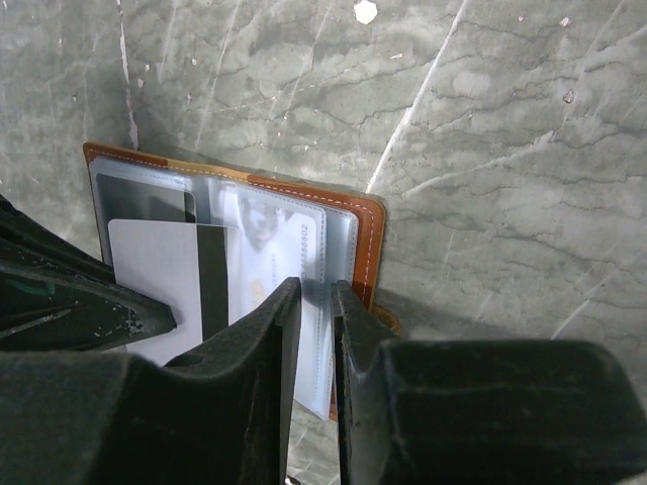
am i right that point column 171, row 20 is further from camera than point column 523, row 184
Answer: Yes.
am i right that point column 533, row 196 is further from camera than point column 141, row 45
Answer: No.
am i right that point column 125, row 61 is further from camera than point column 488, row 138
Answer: Yes.
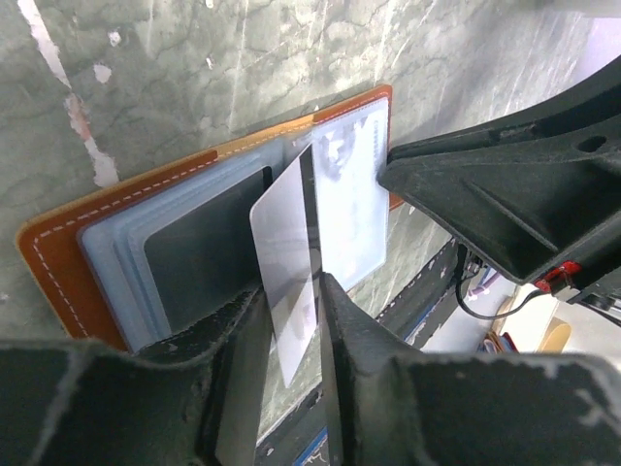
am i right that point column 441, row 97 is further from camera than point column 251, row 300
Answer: Yes.
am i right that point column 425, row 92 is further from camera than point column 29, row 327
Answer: Yes.
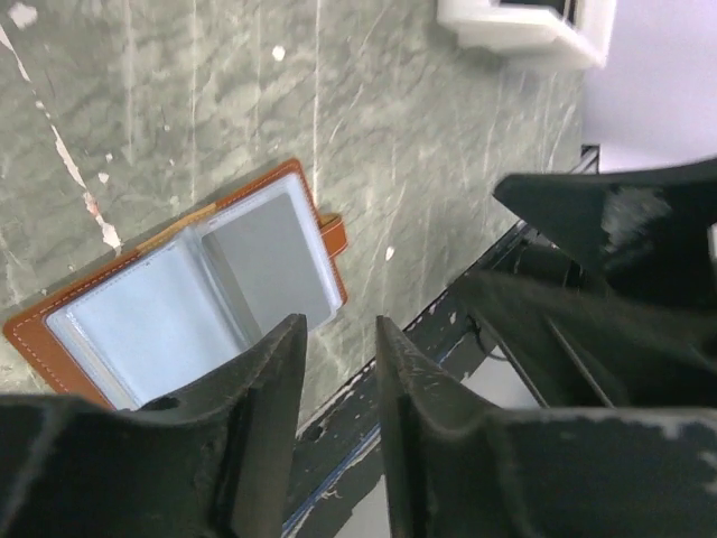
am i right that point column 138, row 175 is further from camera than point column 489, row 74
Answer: No.
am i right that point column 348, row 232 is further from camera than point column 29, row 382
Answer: Yes.
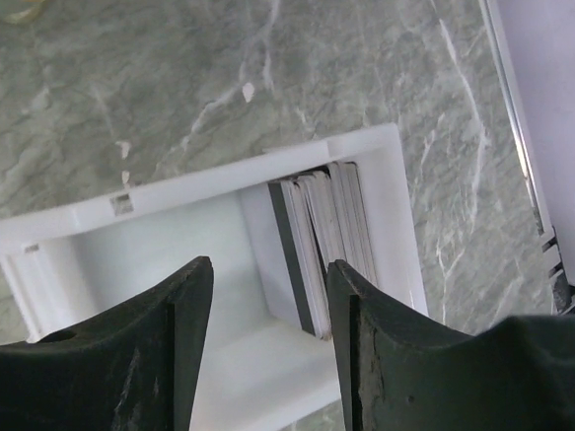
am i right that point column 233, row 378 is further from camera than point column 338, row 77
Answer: No.
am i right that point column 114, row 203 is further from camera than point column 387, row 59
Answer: No.
